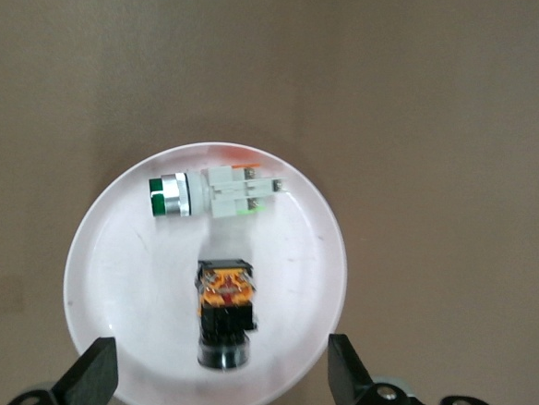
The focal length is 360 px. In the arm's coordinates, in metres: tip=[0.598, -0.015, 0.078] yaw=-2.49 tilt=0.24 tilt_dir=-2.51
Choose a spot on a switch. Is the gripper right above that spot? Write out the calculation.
Switch: at (224, 308)
Spot straight below the gripper: (207, 299)
Offset right in the picture ≈ 0.010 m
Offset up in the picture ≈ -0.005 m
Picture right, in the arm's axes = (cos(yaw), sin(yaw)) = (cos(-2.49), sin(-2.49)) = (-0.795, -0.606)
Picture up, in the arm's axes = (-sin(yaw), cos(yaw)) = (0.606, -0.795)
Move = offset right · picture right + offset up · picture up = 0.010 · (-0.795, -0.606) + (-0.005) · (0.606, -0.795) = (-0.011, -0.002) m
New position = tip + move = (0.598, -0.015) + (-0.011, -0.002) = (0.587, -0.017) m
Distance to move = √((-0.011)² + (-0.002)²) = 0.011 m
Lined up (within 0.02 m)? 0.011 < 0.02, so yes
